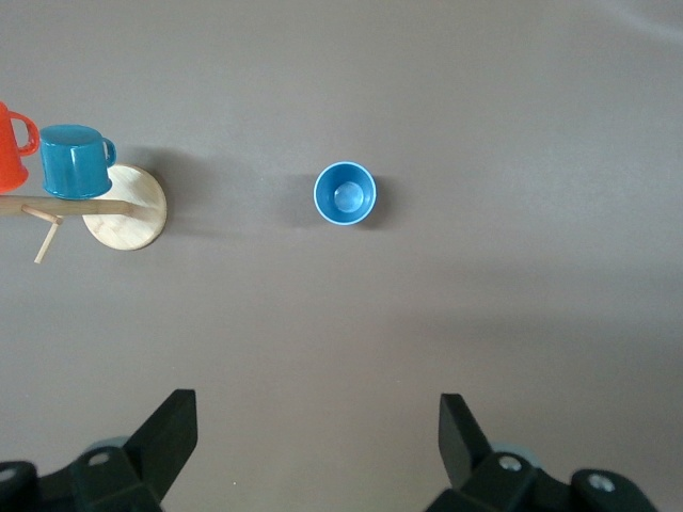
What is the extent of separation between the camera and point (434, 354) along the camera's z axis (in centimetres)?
64.0

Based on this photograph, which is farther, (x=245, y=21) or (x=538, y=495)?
(x=245, y=21)

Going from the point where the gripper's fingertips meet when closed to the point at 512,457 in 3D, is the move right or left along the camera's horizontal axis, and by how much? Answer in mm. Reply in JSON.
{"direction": "right", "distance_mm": 54}

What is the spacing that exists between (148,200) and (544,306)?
2.025ft

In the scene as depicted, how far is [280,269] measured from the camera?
633 millimetres

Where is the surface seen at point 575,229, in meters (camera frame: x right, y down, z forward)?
(0.344, -0.046, 0.612)

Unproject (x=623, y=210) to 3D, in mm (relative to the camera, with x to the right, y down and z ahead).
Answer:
(412, -74, 606)

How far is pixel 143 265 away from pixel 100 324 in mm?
122

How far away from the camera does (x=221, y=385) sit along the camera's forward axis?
657 mm

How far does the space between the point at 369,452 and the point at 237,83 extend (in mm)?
605

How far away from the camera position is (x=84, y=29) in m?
0.604

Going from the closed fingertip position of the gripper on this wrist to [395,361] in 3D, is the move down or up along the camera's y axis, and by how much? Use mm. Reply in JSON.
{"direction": "down", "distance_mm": 94}

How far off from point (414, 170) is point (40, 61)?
0.580 m

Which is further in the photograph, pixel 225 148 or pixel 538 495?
pixel 225 148

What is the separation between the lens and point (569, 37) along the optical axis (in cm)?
58.2

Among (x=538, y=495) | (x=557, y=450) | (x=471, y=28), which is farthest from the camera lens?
(x=557, y=450)

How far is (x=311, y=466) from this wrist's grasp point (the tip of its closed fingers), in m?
0.573

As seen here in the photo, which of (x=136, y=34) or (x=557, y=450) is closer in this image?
(x=136, y=34)

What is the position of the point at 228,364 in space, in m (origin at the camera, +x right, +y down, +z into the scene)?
(-0.183, 0.164, 0.653)

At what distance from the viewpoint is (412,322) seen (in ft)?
2.085

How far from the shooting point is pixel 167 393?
66.2cm

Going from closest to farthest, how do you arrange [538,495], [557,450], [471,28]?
1. [538,495]
2. [471,28]
3. [557,450]

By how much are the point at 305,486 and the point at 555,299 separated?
496mm

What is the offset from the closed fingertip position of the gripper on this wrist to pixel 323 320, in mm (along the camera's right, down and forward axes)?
(-22, 30, 476)

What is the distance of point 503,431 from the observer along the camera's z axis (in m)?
0.650

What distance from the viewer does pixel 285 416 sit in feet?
2.163

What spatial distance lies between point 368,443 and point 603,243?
0.473 metres
